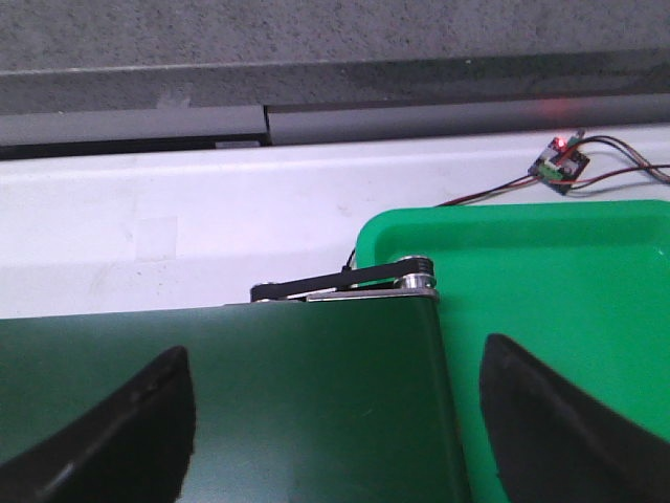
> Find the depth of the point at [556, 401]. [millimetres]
I'd estimate 82 millimetres.
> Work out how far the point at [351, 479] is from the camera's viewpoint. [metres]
About 0.254 metres from the camera.
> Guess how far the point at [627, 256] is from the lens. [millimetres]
Around 392 millimetres.
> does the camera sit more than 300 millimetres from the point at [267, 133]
yes
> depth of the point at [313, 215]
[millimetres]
Close to 413 millimetres.
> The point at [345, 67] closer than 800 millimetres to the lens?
yes
